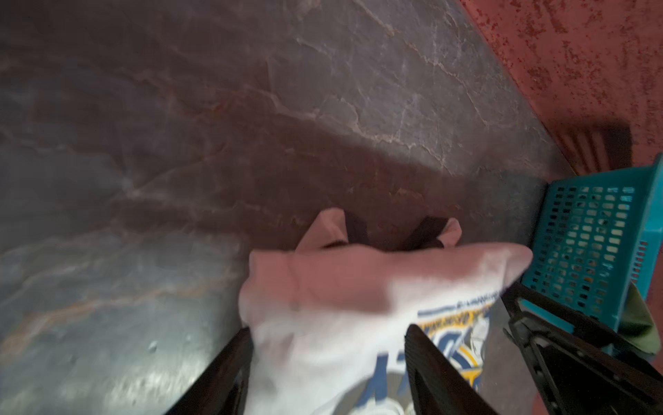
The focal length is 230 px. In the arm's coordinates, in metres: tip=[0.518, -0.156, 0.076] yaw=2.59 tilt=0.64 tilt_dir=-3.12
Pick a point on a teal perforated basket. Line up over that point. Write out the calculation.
Teal perforated basket: at (599, 227)
Going straight down, the gripper lands at: (273, 280)
Gap right in the image ≈ 0.423 m
Gap up in the image ≈ -0.005 m, ignoring height (the point only appears above the landing spot because of the viewpoint)
Image right, in the arm's axes = (cos(yaw), sin(yaw)) = (cos(2.59), sin(2.59)) = (-0.852, 0.524)
Image up, in the arm's axes = (-sin(yaw), cos(yaw)) = (-0.524, -0.852)
Move = gap right · image right + gap up · image up = 0.423 · (-0.852, 0.524) + (-0.005) · (-0.524, -0.852) = (-0.358, 0.226) m
New position = tip + move = (0.518, -0.156) + (-0.358, 0.226) = (0.160, 0.070) m
Length of the move = √((-0.358)² + 0.226²) = 0.423 m
Lined up before the move (within 0.02 m)? 0.423 ≥ 0.02, so no
